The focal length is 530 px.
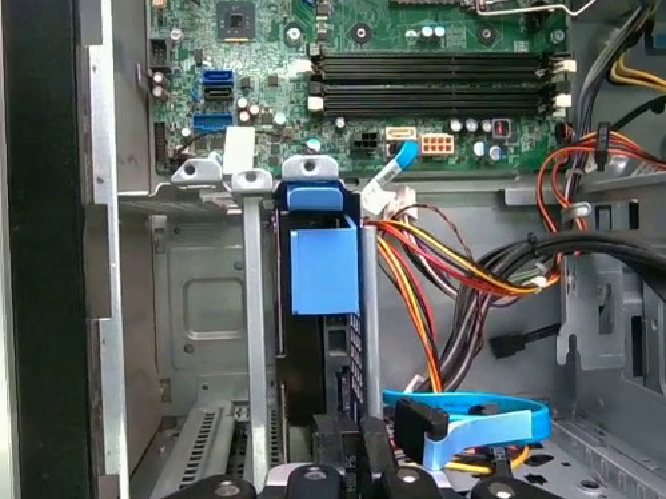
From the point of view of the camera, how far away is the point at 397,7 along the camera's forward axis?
12.17 inches

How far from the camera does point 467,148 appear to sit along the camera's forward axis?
0.314m

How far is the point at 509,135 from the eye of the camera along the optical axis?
1.021ft

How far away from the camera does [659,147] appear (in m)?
0.340

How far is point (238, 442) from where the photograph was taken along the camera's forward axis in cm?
25.6

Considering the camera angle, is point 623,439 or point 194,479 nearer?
point 194,479

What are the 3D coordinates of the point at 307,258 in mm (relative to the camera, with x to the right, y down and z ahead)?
(-8, 3, 163)

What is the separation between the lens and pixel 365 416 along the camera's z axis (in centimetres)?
15.7

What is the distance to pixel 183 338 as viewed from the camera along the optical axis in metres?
0.314

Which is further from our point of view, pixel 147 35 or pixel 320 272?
pixel 147 35

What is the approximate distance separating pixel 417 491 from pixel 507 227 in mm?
251

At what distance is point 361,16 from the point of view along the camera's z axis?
1.007 ft

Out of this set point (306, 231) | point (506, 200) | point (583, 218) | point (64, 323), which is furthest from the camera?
point (506, 200)

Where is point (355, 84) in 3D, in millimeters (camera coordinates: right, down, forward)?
(13, -96, 304)

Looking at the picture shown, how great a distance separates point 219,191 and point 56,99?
61 millimetres

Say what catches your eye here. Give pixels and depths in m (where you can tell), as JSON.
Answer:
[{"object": "disk", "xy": [323, 267], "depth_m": 0.164}, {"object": "light-blue ribbon cable", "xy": [477, 419]}]

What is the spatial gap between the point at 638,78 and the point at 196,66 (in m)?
0.242

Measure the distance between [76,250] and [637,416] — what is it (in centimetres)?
27.9
